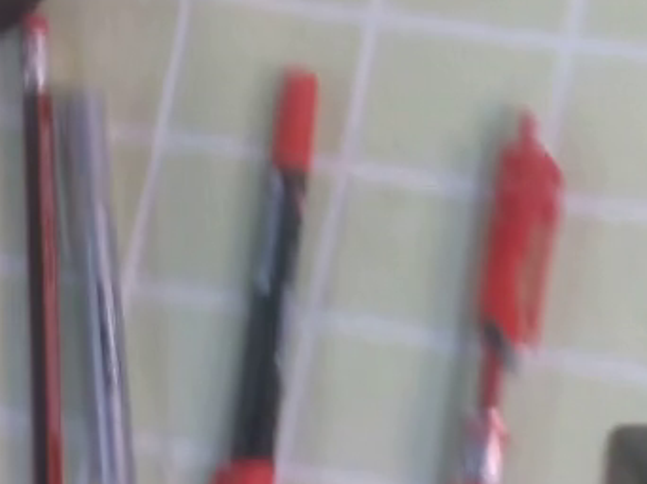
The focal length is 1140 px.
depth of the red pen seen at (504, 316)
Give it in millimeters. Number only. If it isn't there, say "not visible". 276
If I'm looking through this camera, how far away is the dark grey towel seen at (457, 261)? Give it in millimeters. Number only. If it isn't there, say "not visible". not visible
